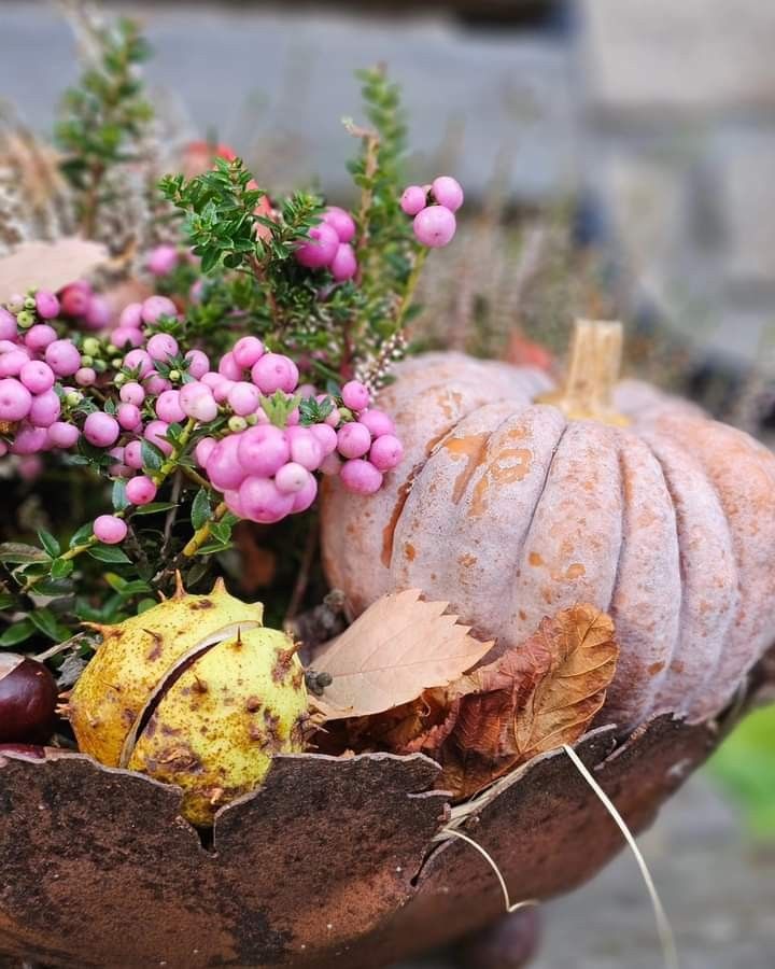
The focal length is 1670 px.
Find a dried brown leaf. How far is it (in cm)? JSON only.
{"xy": [394, 656], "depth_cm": 37.3}
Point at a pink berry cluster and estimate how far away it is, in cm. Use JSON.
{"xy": [294, 447], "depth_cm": 34.4}
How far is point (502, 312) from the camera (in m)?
0.53
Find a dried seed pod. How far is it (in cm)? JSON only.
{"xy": [194, 698], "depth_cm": 34.4}
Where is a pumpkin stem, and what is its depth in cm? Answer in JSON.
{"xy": [591, 374], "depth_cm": 44.9}
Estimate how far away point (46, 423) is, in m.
0.37
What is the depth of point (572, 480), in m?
0.39
